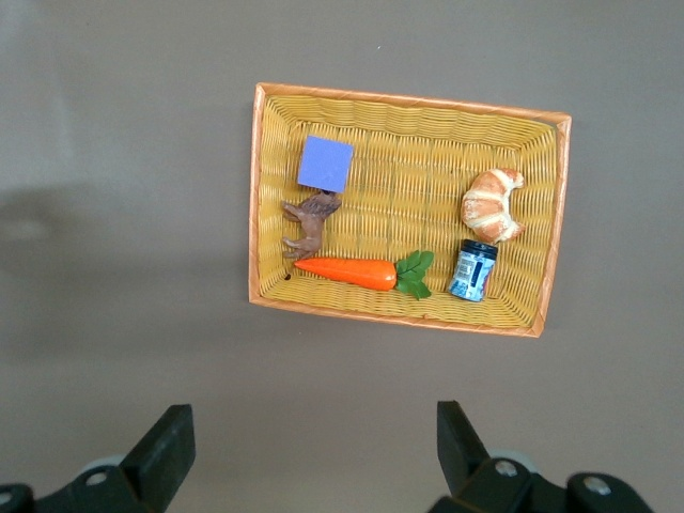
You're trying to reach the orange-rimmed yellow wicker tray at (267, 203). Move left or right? Left
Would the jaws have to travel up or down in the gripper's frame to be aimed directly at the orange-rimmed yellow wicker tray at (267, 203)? Up
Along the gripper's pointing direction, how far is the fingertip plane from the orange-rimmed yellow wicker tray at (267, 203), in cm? ~39.7 cm
